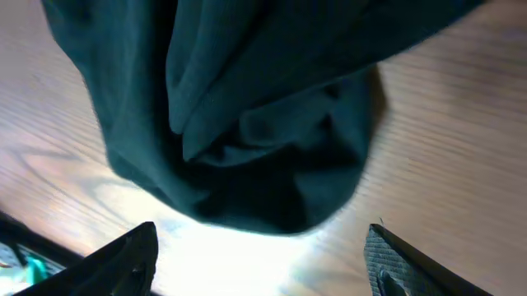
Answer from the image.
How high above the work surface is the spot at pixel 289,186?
approximately 3.7 cm
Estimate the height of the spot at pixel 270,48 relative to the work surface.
approximately 5.2 cm
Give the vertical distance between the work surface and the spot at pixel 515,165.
approximately 0.0 cm
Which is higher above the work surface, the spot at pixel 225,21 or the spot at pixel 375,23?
the spot at pixel 225,21
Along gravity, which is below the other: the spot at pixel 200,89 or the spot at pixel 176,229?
the spot at pixel 176,229
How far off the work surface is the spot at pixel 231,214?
approximately 6.0 cm
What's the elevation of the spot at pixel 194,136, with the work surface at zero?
approximately 6.3 cm
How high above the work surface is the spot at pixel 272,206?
approximately 4.9 cm
